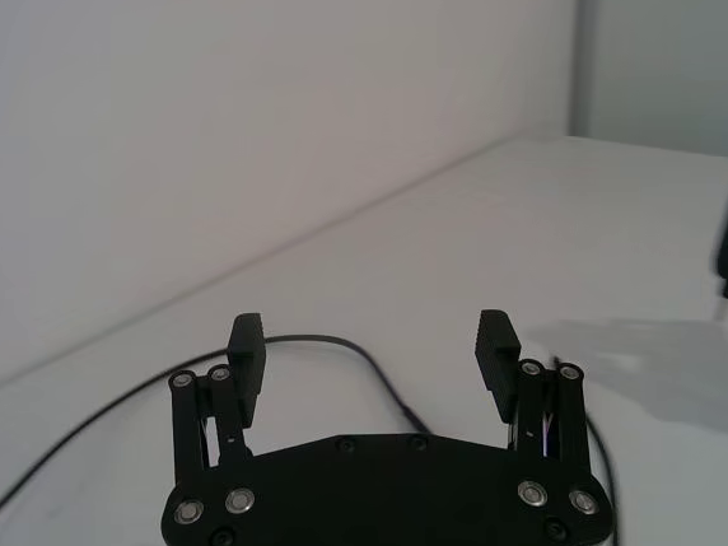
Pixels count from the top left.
Which one's further back, pixel [631, 173] or pixel [597, 442]? -> Pixel [631, 173].
is the camera less than 400 mm away from pixel [153, 521]
Reply YES or NO. -> YES.
What distance is pixel [437, 535] from the camera at? Roughly is fine. -> 94 mm.
Which is more close to camera, pixel [726, 364] or pixel [157, 27]? -> Pixel [726, 364].
distance from pixel [153, 521] to pixel [597, 442]? Roughly is fine. -> 262 mm.
Could you tell me how far apart pixel [157, 27] and pixel [437, 535] really are? Roughly is fine. -> 430 mm.
Pixel [112, 349] — depth? Roughly is fine. -> 444 mm.
What's the as-the-crow-flies distance from pixel [726, 364] to pixel [631, 173]? Roughly is fine. -> 319 mm.
